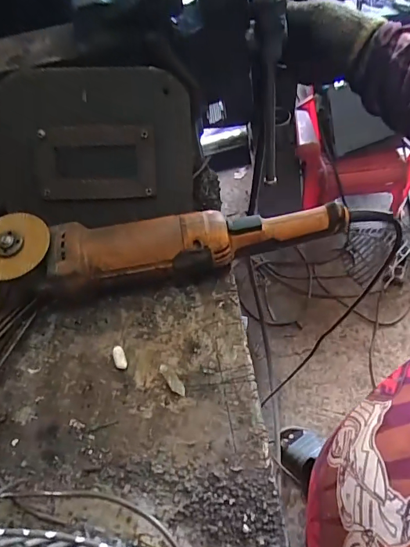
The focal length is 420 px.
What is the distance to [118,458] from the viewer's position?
0.393m

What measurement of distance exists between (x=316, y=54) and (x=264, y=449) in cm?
44.1

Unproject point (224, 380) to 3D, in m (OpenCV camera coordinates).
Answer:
(0.019, 0.107, 0.420)

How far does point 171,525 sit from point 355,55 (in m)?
0.523

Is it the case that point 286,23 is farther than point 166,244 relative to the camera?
Yes

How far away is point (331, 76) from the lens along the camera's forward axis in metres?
0.501

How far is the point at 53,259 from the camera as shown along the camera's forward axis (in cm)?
42.1

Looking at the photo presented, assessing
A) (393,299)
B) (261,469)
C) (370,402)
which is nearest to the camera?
(370,402)

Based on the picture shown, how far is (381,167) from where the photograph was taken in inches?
54.59

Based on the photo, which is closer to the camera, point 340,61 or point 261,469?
point 261,469

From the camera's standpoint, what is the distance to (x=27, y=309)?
470 millimetres

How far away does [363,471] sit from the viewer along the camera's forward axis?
0.272 meters

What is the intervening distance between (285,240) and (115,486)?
11.62 inches

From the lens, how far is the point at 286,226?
1.495ft

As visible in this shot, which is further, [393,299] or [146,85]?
[393,299]

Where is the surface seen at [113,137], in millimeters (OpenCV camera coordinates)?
(-101, -151, 473)

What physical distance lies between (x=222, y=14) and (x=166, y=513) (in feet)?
1.580

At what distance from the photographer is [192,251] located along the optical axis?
0.433 meters

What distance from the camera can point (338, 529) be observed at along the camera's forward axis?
10.76 inches

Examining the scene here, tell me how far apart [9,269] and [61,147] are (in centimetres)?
15.7

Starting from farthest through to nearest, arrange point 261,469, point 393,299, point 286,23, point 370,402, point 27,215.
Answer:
point 393,299
point 286,23
point 27,215
point 261,469
point 370,402

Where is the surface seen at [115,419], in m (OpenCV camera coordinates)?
(-0.088, 0.143, 0.412)

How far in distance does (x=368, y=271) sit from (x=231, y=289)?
1.069 m
